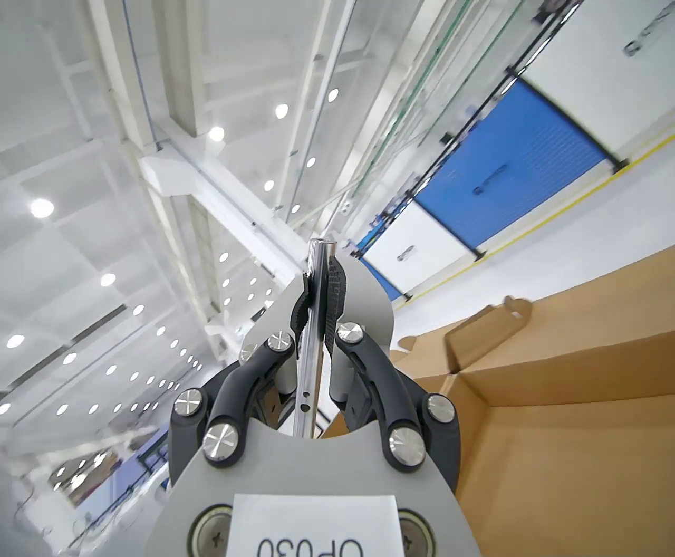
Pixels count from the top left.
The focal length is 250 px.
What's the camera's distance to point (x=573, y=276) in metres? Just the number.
1.46

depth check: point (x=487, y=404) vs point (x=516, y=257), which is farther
point (x=516, y=257)

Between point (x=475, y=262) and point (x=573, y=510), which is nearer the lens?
point (x=573, y=510)

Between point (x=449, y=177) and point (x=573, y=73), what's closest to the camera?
point (x=573, y=73)

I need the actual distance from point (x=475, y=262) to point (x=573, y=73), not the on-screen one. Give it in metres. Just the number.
1.95

